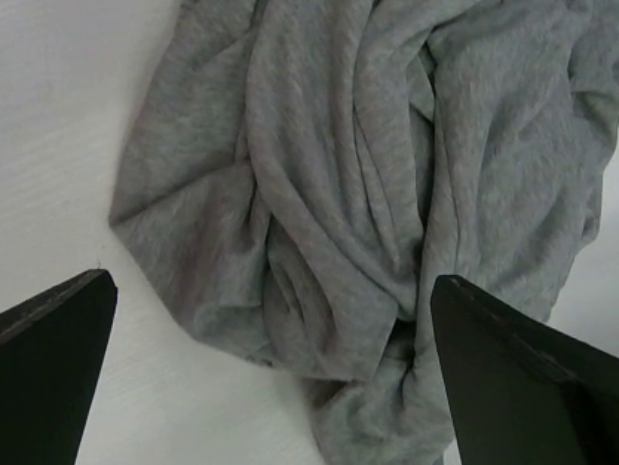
From this vantage point, how far off is the point at <291, 179>, in inches? Format: JSON
Answer: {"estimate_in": 9.3}
I'd like the distance from the camera to the point at <152, 376>. Use inches. Format: JSON
Answer: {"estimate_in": 11.2}
Which object lies further away from the lens, the point at <248, 52> or the point at <566, 384>? Format: JSON
Answer: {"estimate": "point at <248, 52>"}
